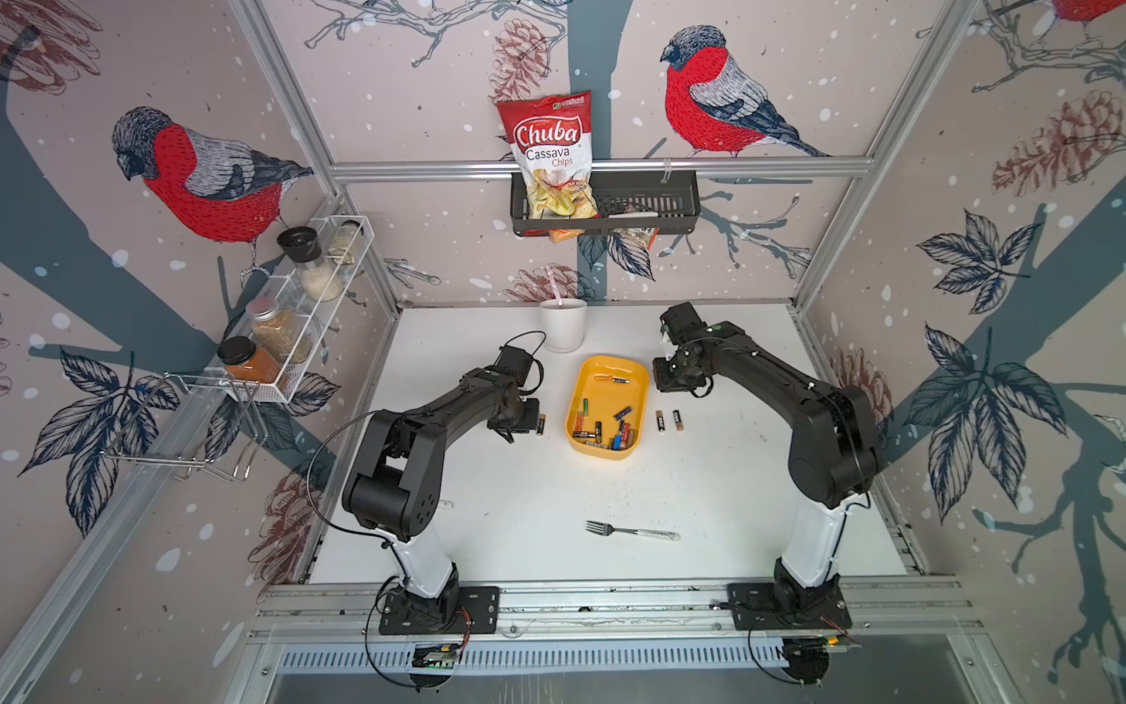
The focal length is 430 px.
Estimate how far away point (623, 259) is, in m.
1.196
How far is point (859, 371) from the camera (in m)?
1.035
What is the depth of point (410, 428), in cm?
52.6
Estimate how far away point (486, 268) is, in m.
1.210
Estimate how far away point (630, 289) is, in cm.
125.5
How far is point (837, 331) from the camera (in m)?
1.120
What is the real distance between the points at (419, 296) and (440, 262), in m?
0.147
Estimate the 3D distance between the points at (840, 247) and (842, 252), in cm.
1.5
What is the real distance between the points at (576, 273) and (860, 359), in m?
0.750
